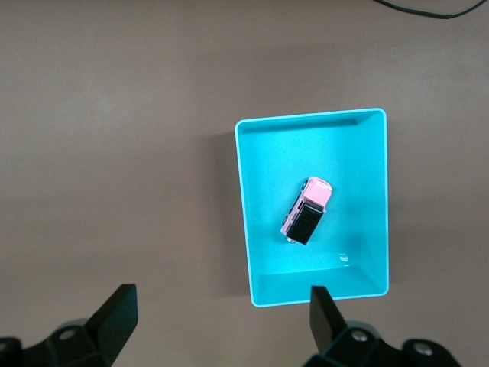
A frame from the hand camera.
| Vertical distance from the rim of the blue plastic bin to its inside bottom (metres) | 0.103 |
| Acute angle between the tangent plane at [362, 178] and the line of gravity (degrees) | 5 |
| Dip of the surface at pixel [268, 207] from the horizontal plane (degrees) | 1 |
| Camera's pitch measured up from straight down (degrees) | 8 |
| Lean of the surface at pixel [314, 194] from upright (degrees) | 85 |
